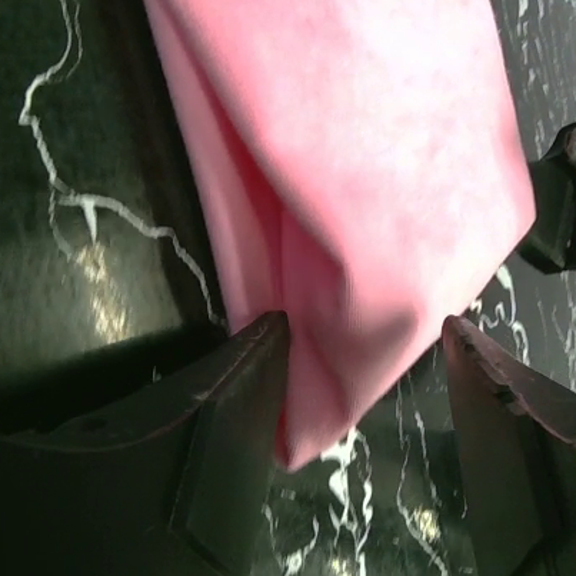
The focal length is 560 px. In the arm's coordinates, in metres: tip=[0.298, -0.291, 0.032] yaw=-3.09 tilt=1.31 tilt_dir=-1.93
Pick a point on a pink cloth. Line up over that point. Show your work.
Pink cloth: at (330, 50)
Where the gripper would land: (362, 334)
Offset right in the picture ≈ -0.022 m
Offset up in the picture ≈ 0.071 m
Picture right, in the arm's axes = (cos(yaw), sin(yaw)) = (cos(-3.09), sin(-3.09)) = (-0.999, -0.052)
Picture up, in the arm's axes = (-sin(yaw), cos(yaw)) = (0.052, -0.999)
Move = offset right × picture right + offset up × picture up = -0.022 × (-0.999, -0.052) + 0.071 × (0.052, -0.999) = (0.026, -0.070) m
Target = tip + move = (0.298, -0.291) + (0.026, -0.070) = (0.324, -0.361) m
Length of the move = √(0.026² + (-0.070)²) = 0.075 m
Lined up to begin with (within 0.02 m)? 0.075 ≥ 0.02, so no
